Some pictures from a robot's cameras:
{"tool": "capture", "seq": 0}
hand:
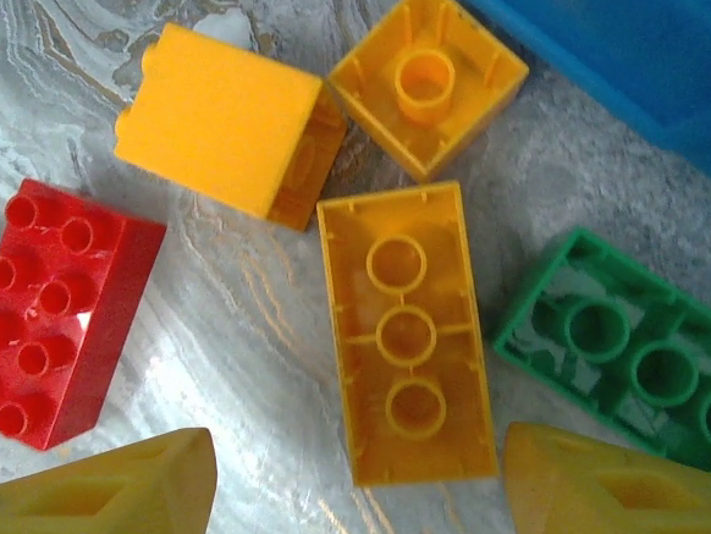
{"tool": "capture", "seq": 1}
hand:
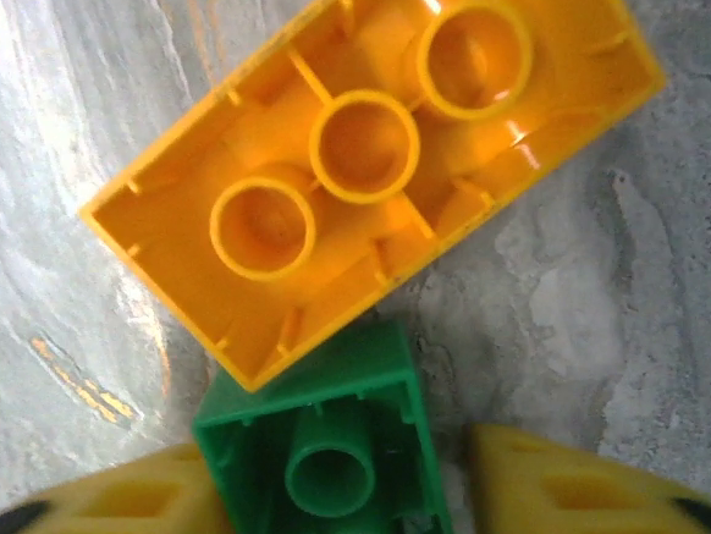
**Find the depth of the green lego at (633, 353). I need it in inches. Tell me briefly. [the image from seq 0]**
In camera coordinates, the green lego at (633, 353) has a depth of 3.9 inches.

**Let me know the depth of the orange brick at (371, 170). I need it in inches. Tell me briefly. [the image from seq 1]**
The orange brick at (371, 170) sits 2.7 inches from the camera.

